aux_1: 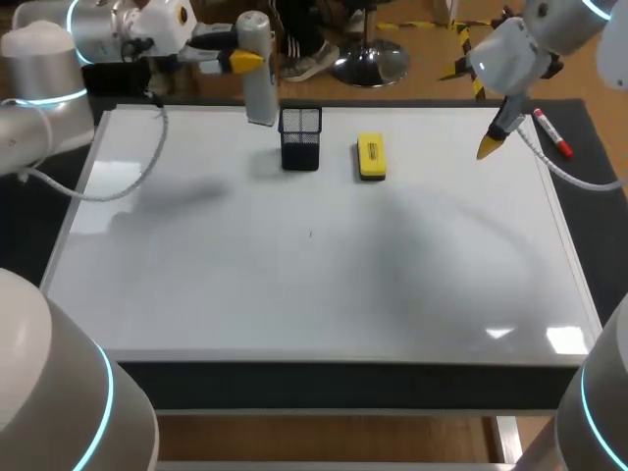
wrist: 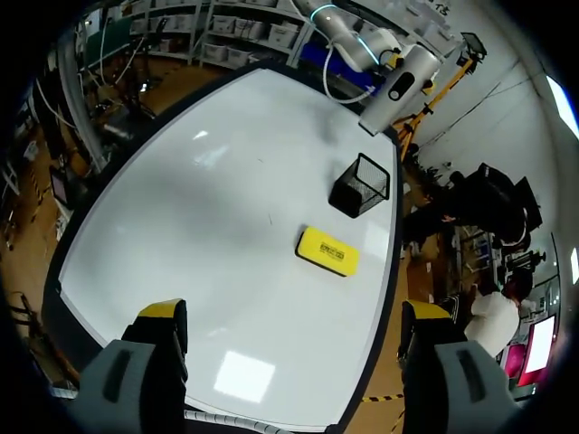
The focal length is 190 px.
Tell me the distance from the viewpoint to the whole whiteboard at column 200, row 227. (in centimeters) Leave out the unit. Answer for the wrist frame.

27.3

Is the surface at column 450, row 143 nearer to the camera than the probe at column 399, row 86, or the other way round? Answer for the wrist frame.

probe at column 399, row 86

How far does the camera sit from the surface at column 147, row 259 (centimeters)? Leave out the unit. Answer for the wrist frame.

22.2

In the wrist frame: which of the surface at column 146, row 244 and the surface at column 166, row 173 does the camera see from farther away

surface at column 166, row 173

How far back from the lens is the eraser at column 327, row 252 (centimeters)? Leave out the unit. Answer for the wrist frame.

30.3

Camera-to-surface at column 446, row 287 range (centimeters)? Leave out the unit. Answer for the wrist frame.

157.6

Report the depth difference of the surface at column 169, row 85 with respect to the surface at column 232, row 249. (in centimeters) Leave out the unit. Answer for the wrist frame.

105.7

